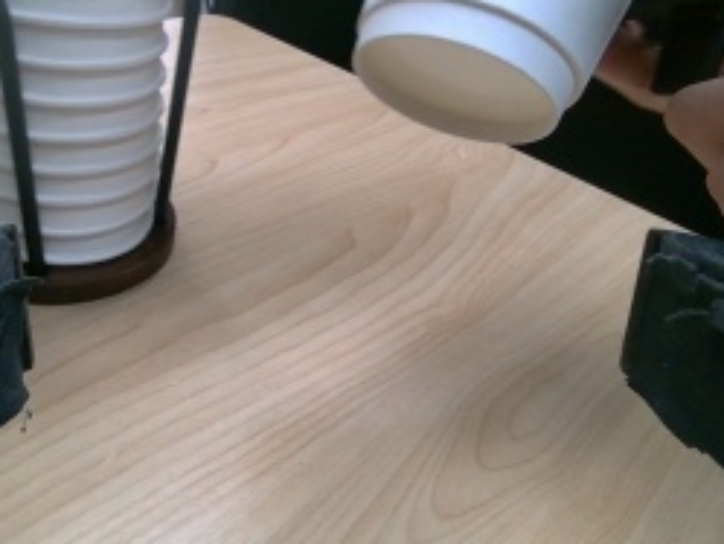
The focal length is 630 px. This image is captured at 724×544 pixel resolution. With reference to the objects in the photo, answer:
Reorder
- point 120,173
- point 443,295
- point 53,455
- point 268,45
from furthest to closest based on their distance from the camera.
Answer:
point 268,45 > point 443,295 > point 120,173 > point 53,455

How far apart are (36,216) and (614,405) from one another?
0.803ft

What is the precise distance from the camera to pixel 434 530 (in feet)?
0.69

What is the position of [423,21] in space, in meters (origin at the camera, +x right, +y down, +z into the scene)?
(0.015, -0.062, 0.158)

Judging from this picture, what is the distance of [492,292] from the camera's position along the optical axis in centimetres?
32.8

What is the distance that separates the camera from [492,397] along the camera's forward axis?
0.27 metres

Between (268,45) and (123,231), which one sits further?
(268,45)

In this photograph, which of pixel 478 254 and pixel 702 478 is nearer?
pixel 702 478

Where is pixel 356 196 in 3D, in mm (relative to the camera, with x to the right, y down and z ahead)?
(-5, -45, 376)

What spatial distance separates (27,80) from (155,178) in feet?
0.26

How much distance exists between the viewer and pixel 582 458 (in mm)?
252

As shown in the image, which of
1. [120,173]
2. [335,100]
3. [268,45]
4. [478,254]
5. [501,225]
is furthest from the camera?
[268,45]

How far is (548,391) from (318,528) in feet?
0.40

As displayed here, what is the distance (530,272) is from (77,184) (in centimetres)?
23.5

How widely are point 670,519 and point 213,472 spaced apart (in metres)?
0.16

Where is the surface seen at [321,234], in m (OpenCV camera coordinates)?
(-0.022, -0.020, 0.334)

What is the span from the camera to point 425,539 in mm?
206

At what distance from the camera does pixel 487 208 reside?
0.40m

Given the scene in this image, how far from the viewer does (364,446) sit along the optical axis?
230 mm

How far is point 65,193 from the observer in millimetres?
228

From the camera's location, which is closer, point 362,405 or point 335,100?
point 362,405

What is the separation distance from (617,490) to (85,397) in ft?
0.63

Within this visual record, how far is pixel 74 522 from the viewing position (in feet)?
0.58
